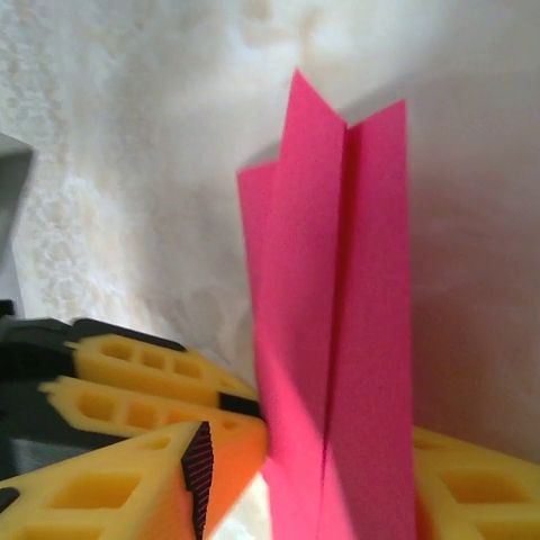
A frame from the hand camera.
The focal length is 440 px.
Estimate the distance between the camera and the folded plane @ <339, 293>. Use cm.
~9.7 centimeters.
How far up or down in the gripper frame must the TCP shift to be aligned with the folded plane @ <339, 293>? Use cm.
Up: 2.6 centimeters.
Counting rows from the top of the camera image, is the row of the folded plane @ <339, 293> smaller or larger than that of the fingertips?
Smaller.
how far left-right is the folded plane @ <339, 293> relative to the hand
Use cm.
Right: 1.1 centimeters.
